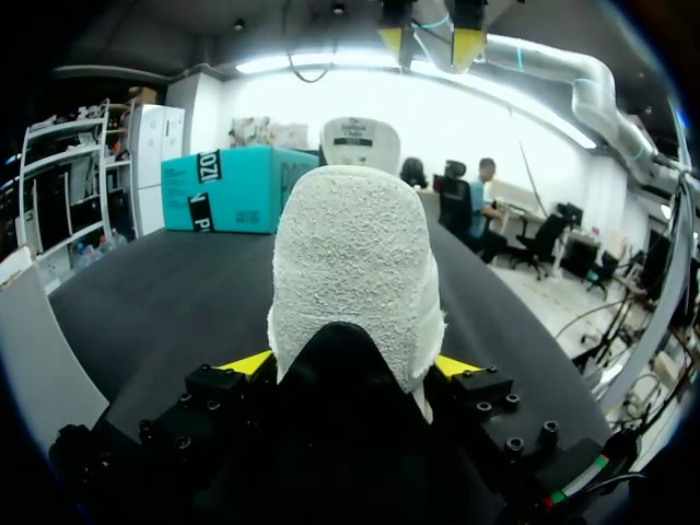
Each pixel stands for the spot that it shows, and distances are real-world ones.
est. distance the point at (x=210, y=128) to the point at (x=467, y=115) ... 384 centimeters
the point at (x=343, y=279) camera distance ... 8 centimeters
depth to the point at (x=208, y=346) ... 14 centimeters
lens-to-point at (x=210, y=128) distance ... 258 centimeters
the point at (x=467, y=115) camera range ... 246 centimeters
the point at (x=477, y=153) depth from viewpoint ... 268 centimeters
